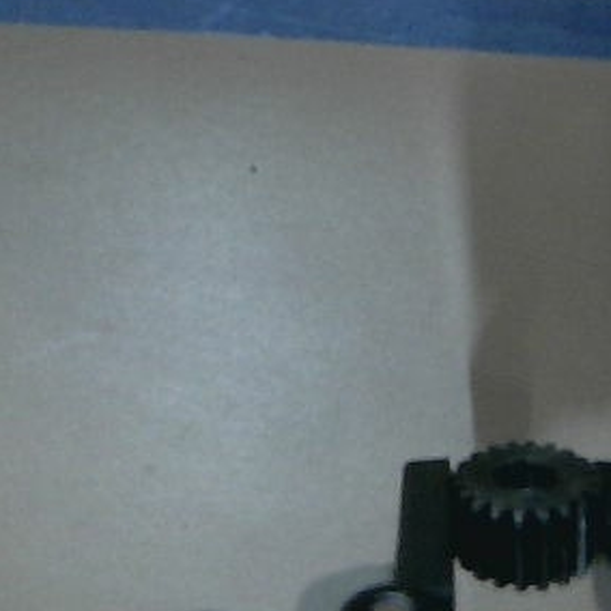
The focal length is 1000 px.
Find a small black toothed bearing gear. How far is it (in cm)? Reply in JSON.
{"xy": [526, 528], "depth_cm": 13.5}
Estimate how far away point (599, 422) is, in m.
0.167
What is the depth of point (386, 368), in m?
0.169
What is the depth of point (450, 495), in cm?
14.5
